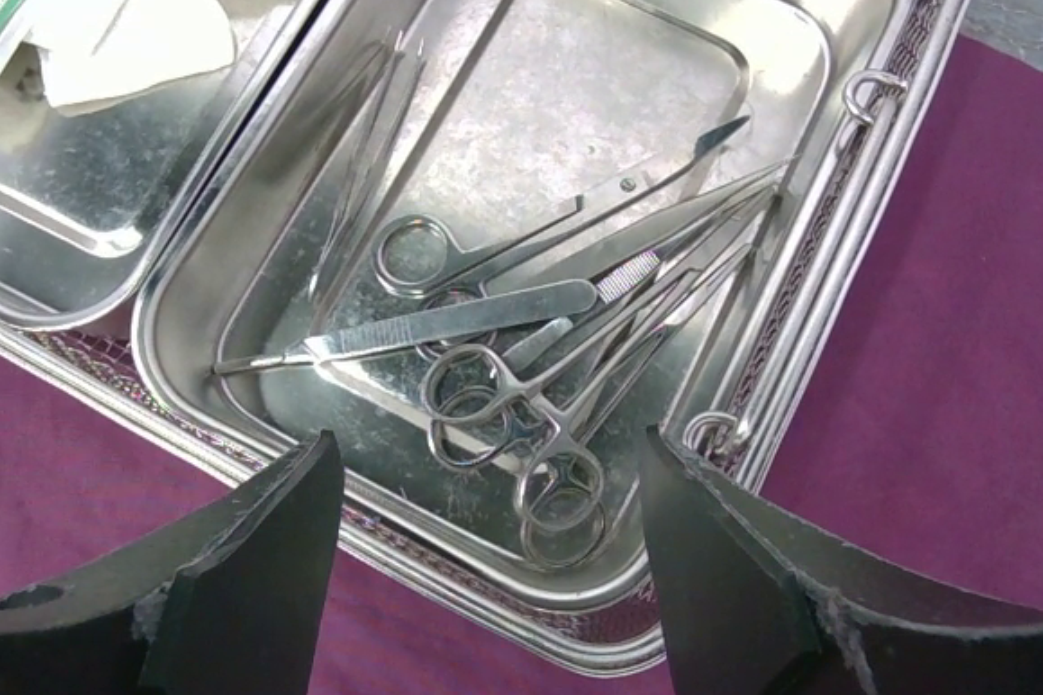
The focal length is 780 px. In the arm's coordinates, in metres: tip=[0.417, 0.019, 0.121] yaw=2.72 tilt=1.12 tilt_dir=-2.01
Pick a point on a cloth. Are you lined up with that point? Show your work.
Cloth: pixel (1024, 445)
Spot straight below the gripper: (480, 489)
Gap right in the image ≈ 0.182 m
Gap up in the image ≈ 0.015 m
Image right, in the arm's axes = (cos(yaw), sin(yaw)) = (cos(2.72), sin(2.72)) = (-0.912, 0.409)
Image up, in the arm's axes = (-sin(yaw), cos(yaw)) = (-0.409, -0.912)
Move = gap right × image right + gap up × image up = 0.182 × (-0.912, 0.409) + 0.015 × (-0.409, -0.912) = (-0.172, 0.061) m
Target = tip + move = (0.417, 0.019) + (-0.172, 0.061) = (0.245, 0.080) m
Distance to move = √((-0.172)² + 0.061²) = 0.182 m
Lined up (within 0.02 m)? 0.182 ≥ 0.02, so no
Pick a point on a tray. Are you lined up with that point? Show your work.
Tray: pixel (9, 202)
Spot straight below the gripper: (480, 489)
Gap right in the image ≈ -0.162 m
Gap up in the image ≈ 0.097 m
Image right, in the arm's axes = (cos(yaw), sin(yaw)) = (cos(2.72), sin(2.72)) = (-0.912, 0.409)
Image up, in the arm's axes = (-sin(yaw), cos(yaw)) = (-0.409, -0.912)
Move = gap right × image right + gap up × image up = -0.162 × (-0.912, 0.409) + 0.097 × (-0.409, -0.912) = (0.108, -0.155) m
Target = tip + move = (0.417, 0.019) + (0.108, -0.155) = (0.525, -0.136) m
Distance to move = √(0.108² + (-0.155)²) = 0.189 m
Lined up (within 0.02 m)? 0.189 ≥ 0.02, so no
